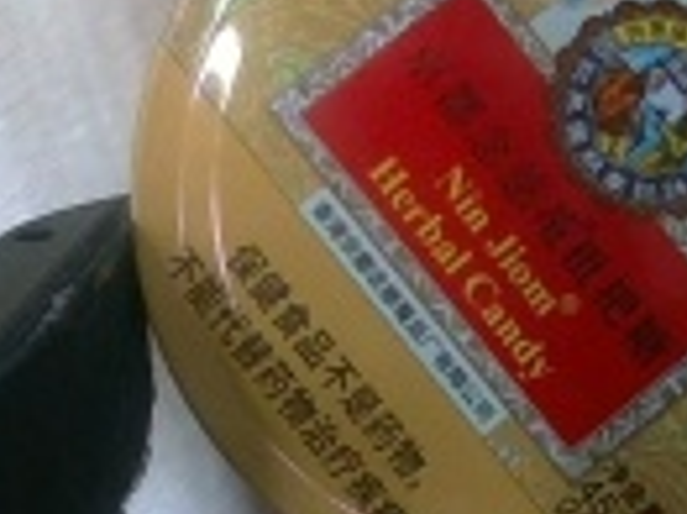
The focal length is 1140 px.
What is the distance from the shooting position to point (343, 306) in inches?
3.24

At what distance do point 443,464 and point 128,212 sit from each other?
33 mm

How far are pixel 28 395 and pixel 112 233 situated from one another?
20 mm

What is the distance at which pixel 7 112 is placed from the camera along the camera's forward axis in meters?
0.119

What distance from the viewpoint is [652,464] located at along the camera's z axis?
0.082 m

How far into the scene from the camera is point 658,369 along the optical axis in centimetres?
8.2

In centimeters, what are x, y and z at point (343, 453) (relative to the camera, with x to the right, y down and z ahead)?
(0.0, 1.4, 8.3)

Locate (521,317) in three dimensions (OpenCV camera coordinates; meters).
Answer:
(0.013, 0.004, 0.081)

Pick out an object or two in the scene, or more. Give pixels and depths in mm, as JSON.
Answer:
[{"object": "round gold candy tin", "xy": [537, 191], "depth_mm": 81}]

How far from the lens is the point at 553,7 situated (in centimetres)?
8.0

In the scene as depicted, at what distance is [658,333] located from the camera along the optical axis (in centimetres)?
8.1

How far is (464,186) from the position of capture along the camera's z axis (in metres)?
0.081

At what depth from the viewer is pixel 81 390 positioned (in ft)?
0.271

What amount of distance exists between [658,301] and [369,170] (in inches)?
0.90
